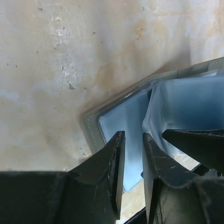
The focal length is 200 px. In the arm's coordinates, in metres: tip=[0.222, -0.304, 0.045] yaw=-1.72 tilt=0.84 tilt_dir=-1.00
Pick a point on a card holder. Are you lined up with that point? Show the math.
Card holder: at (192, 100)
Going straight down, the gripper lands at: (112, 126)
Gap right in the image ≈ 0.071 m
Gap up in the image ≈ 0.016 m
Image right, in the arm's axes = (cos(yaw), sin(yaw)) = (cos(-1.72), sin(-1.72)) = (-0.149, -0.989)
Image up, in the arm's axes = (-sin(yaw), cos(yaw)) = (0.989, -0.149)
Move = gap right * image right + gap up * image up = 0.071 * (-0.149, -0.989) + 0.016 * (0.989, -0.149) = (0.005, -0.073) m
New position = tip + move = (0.222, -0.304) + (0.005, -0.073) = (0.227, -0.377) m
Distance to move = sqrt(0.005^2 + (-0.073)^2) = 0.073 m
Lined up (within 0.02 m)? 0.073 >= 0.02, so no
